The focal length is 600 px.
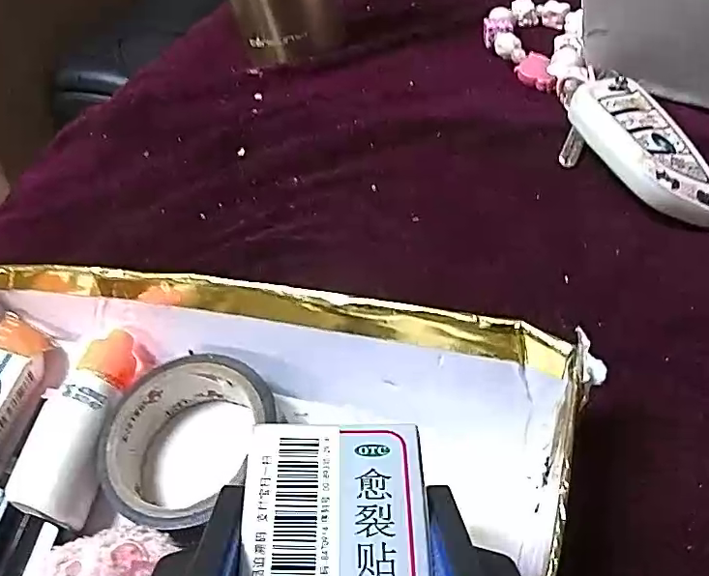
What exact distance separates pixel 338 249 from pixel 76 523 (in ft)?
0.447

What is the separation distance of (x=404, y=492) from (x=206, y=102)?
0.282m

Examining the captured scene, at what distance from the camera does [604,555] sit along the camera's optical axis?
134 mm

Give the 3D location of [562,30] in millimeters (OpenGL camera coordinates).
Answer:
(122, 154, -314)

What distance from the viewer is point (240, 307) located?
0.171m

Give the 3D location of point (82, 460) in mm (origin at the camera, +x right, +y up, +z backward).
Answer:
(-82, -51, -162)

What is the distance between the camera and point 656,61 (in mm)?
237

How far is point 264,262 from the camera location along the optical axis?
0.765 ft

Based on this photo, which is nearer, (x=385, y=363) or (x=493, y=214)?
(x=385, y=363)

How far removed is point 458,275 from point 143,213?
6.12 inches

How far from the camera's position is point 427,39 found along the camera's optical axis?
333mm

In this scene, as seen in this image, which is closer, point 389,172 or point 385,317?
point 385,317

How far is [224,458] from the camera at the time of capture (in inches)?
6.86

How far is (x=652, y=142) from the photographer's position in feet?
0.667

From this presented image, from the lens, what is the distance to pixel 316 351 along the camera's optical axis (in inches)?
6.60

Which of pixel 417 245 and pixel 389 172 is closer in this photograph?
pixel 417 245

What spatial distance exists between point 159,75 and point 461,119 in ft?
0.709
